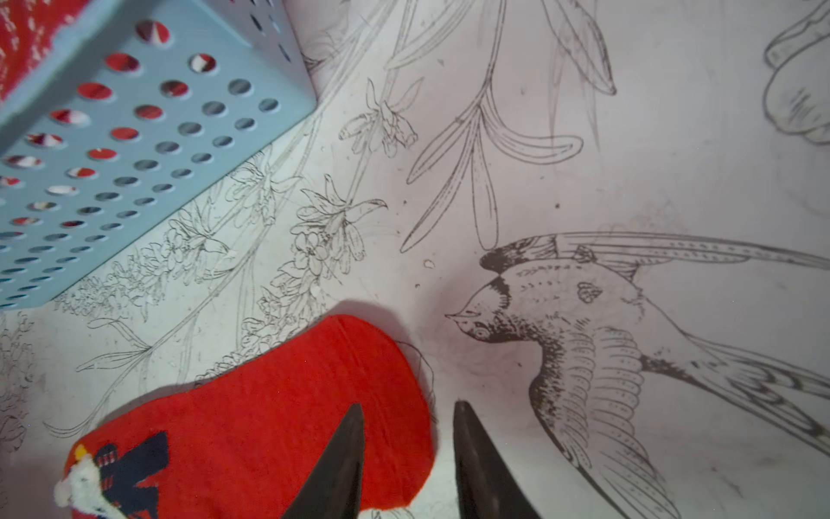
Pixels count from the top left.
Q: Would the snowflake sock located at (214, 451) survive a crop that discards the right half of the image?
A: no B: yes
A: B
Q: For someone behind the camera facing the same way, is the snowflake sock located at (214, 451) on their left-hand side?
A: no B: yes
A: B
